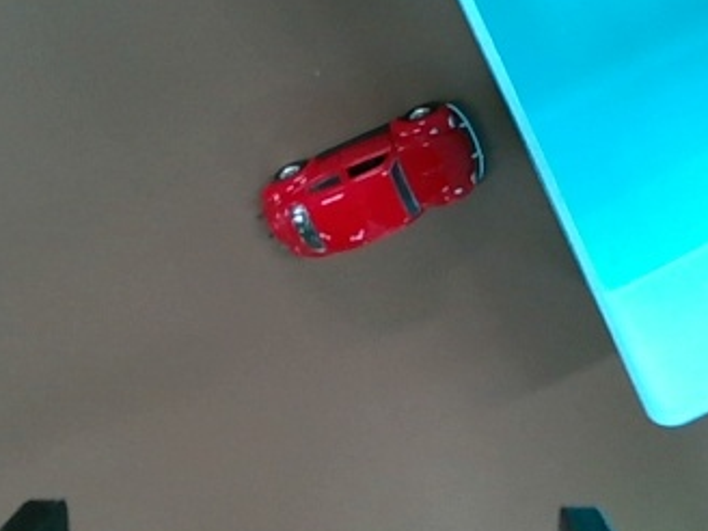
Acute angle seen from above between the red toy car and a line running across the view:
25 deg
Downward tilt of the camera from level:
63 deg
